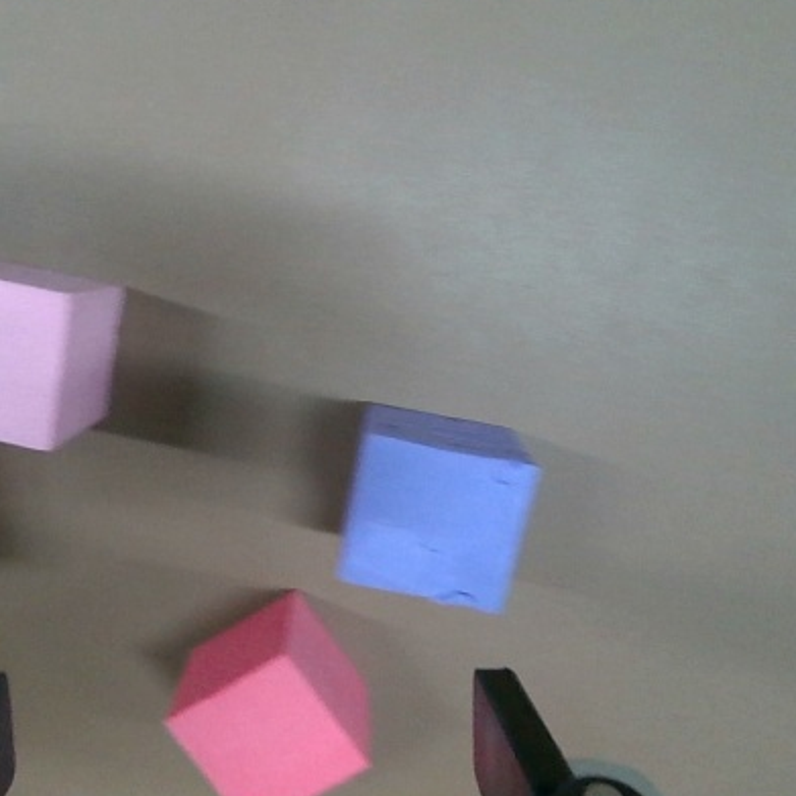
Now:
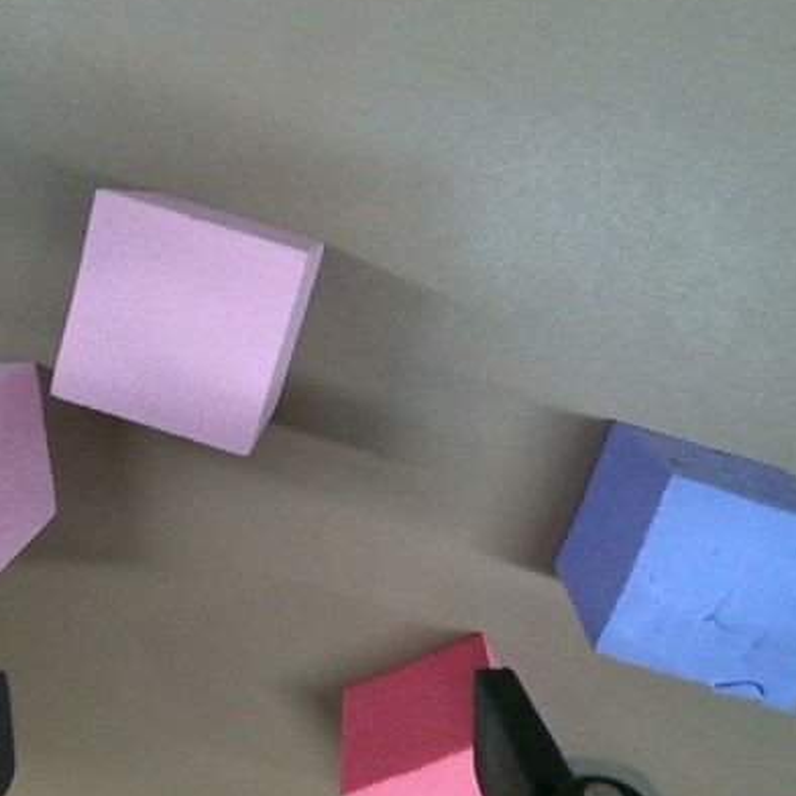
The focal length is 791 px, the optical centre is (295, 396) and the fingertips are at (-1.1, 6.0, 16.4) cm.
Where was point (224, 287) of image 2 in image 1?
[14, 326]
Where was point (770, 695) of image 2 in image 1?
[478, 599]
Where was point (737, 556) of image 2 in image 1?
[433, 493]
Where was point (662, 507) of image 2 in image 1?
[369, 461]
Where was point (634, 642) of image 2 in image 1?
[370, 570]
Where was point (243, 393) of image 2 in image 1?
[38, 404]
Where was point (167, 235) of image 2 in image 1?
out of view
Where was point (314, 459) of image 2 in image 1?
[143, 458]
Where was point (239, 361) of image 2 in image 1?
[31, 380]
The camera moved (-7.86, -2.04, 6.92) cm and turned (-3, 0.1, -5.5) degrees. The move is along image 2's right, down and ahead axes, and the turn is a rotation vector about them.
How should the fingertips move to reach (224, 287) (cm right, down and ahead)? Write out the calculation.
In image 1: (14, 326)
Lens distortion: small
Corrected for the turn = (14, 326) rotated by (3, -0.1, 5.5) degrees = (21, 257)
Shift in x = 21 - 224 = -203 px
Pixels from centre = 21 - 295 = -274 px
Depth = (focal length · move right - pixels from centre · move ahead) / shift = (791 · (-7.86) - (-274) · 6.92) / (-203) = (-6217.26 - (-1896.08)) / (-203) = -4321.18 / (-203) = 21.3 cm
Right of the camera = (x - centre x) · depth / focal length = (224 - 295) · 21.3 / 791 = -1.9 cm
Down from the camera = (y - centre y) · depth / focal length = (287 - 396) · 21.3 / 791 = -2.9 cm
Offset = (right, down, depth) - fingertips = (-1.9, -2.9, 21.3) - (-1.1, 6.0, 16.4) = (-0.8, -8.9, 4.9) cm
Between the fingers? no
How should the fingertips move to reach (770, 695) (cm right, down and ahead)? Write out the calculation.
In image 1: (478, 599)
Lens distortion: small
Corrected for the turn = (478, 599) rotated by (3, -0.1, 5.5) degrees = (456, 572)
Shift in x = 456 - 770 = -314 px
Pixels from centre = 456 - 295 = 161 px
Depth = (focal length · move right - pixels from centre · move ahead) / shift = (791 · (-7.86) - 161 · 6.92) / (-314) = (-6217.26 - 1114.12) / (-314) = -7331.38 / (-314) = 23.3 cm
Right of the camera ≈ 14.2 cm
Down from the camera ≈ 8.9 cm
Offset = (right, down, depth) - fingertips = (14.2, 8.9, 23.3) - (-1.1, 6.0, 16.4) = (15.3, 2.9, 6.9) cm
Between the fingers? no
